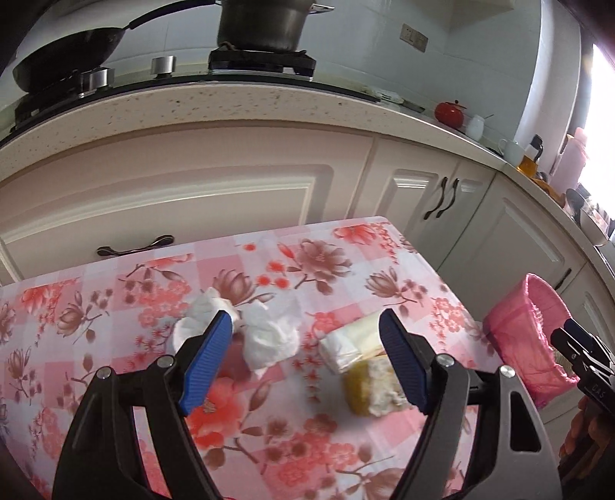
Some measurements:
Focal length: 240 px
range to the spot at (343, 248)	13.7 inches
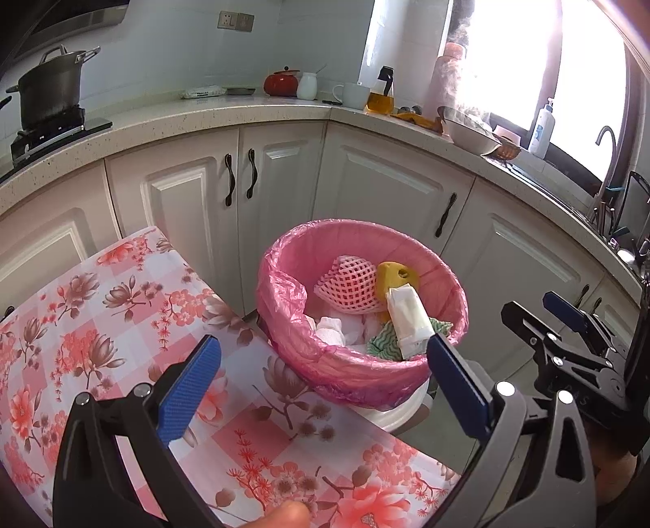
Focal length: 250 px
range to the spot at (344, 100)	27.8 inches
